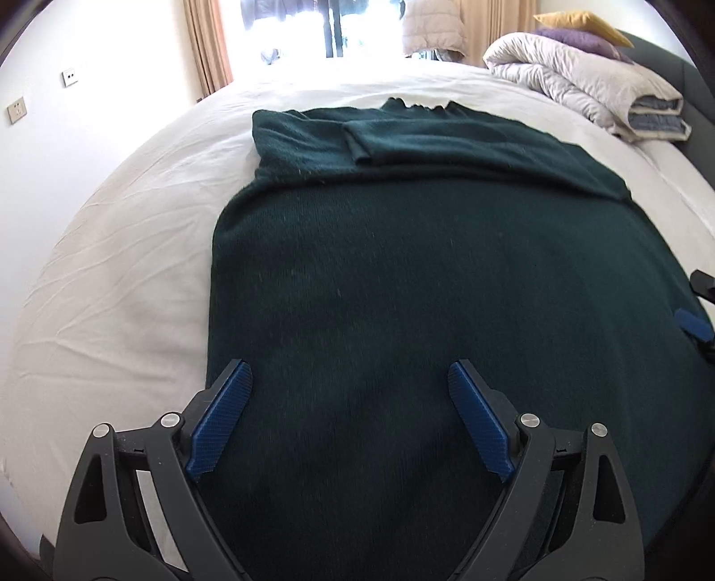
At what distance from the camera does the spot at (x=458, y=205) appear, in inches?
7.3 in
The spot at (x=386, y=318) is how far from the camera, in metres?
0.132 m
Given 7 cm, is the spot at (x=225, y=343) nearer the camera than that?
no
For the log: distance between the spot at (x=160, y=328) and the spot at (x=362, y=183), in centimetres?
17.1 cm
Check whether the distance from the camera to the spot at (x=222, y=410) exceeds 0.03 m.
yes
